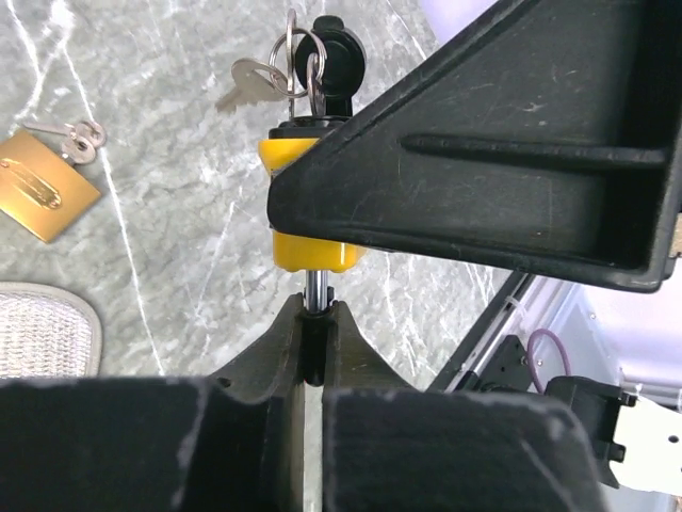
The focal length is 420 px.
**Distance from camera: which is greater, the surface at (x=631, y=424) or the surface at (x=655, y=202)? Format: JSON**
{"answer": "surface at (x=631, y=424)"}

